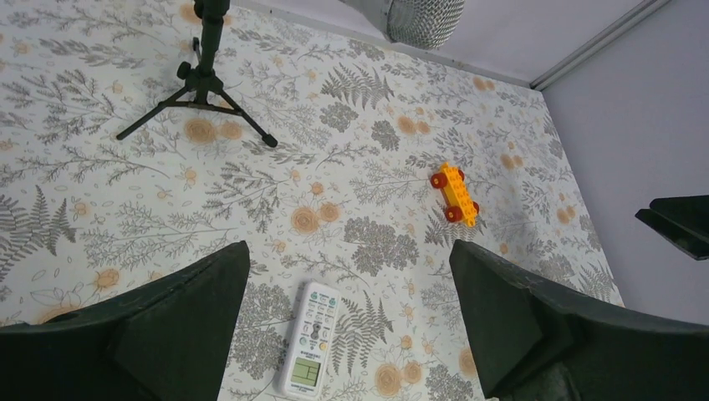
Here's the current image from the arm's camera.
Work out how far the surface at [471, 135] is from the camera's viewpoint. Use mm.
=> Close to 747 millimetres.
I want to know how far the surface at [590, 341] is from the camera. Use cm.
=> I'd estimate 6.3 centimetres.
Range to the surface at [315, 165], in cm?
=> I'd estimate 53.8 centimetres.
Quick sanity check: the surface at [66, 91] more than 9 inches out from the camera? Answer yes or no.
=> yes
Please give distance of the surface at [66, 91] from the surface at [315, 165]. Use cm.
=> ~31.2 centimetres
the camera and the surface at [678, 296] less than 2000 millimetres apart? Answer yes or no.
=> yes
